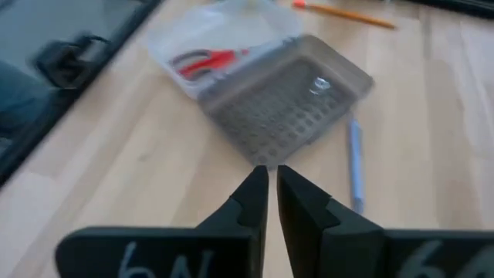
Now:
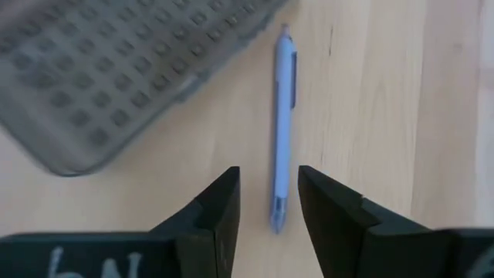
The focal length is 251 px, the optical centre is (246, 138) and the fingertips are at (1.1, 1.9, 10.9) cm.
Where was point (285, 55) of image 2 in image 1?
[355, 128]
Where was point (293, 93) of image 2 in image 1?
[360, 149]
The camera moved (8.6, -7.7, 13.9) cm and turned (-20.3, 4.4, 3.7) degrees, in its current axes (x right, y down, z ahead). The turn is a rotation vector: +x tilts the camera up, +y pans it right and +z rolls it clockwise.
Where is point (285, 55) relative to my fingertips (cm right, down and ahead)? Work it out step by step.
In image 1: (355, 128)
Lens distortion: small
With the camera's turn undone = (355, 128) rotated by (20.3, -4.4, -3.7) degrees = (337, 28)
Shift in x = 337 - 285 = 52 px
Pixels from centre = 337 - 246 = 91 px
Depth = (focal length * move right - pixels from centre * move ahead) / shift = (251 * 8.6 - 91 * 13.9) / 52 = (2158.6 - 1264.9) / 52 = 893.7 / 52 = 17.2 cm
Right of the camera = (x - centre x) * depth / focal length = (285 - 246) * 17.2 / 251 = 2.7 cm
Down from the camera = (y - centre y) * depth / focal length = (55 - 138) * 17.2 / 251 = -5.7 cm
From the fingertips = (right, down, depth) - fingertips = (2.7, -5.7, 17.2) - (1.1, 1.9, 10.9) = (1.6, -7.6, 6.3) cm
Between the fingers? no
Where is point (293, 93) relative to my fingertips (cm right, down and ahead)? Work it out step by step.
In image 1: (360, 149)
Lens distortion: small
With the camera's turn undone = (360, 149) rotated by (20.3, -4.4, -3.7) degrees = (340, 51)
Shift in x = 340 - 293 = 47 px
Pixels from centre = 340 - 246 = 94 px
Depth = (focal length * move right - pixels from centre * move ahead) / shift = (251 * 8.6 - 94 * 13.9) / 47 = (2158.6 - 1306.6) / 47 = 852 / 47 = 18.1 cm
Right of the camera = (x - centre x) * depth / focal length = (293 - 246) * 18.1 / 251 = 3.4 cm
Down from the camera = (y - centre y) * depth / focal length = (93 - 138) * 18.1 / 251 = -3.2 cm
From the fingertips = (right, down, depth) - fingertips = (3.4, -3.2, 18.1) - (1.1, 1.9, 10.9) = (2.3, -5.1, 7.2) cm
Between the fingers? no
